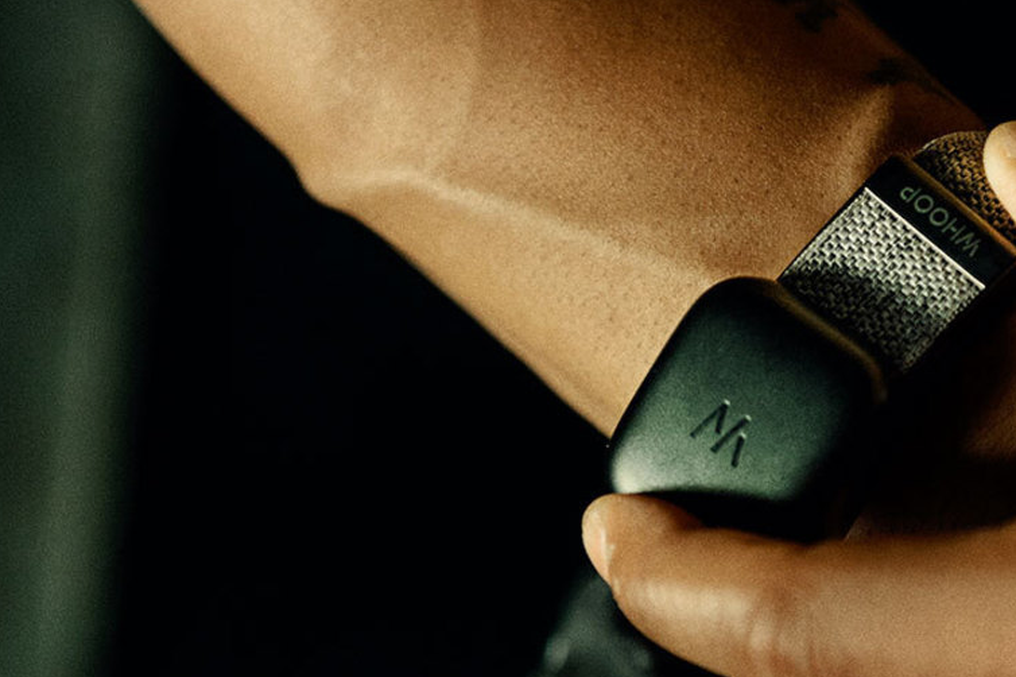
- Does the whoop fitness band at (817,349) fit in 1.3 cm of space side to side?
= No.
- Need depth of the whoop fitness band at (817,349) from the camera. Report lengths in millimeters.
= 282
